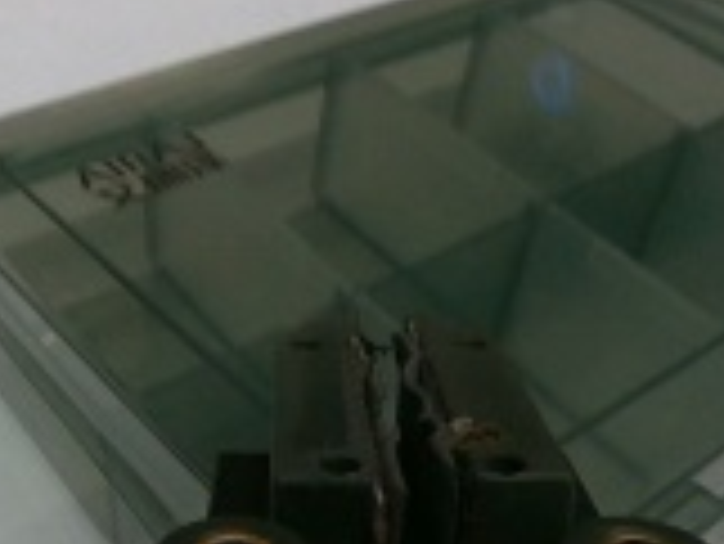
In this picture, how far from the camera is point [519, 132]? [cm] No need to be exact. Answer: around 25 cm
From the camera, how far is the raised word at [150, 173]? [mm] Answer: around 204 mm
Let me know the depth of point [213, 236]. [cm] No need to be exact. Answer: around 20 cm
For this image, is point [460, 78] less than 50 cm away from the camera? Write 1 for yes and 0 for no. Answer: 1
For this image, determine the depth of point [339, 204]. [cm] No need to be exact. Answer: around 24 cm
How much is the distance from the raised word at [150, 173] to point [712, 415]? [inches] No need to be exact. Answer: around 5 in
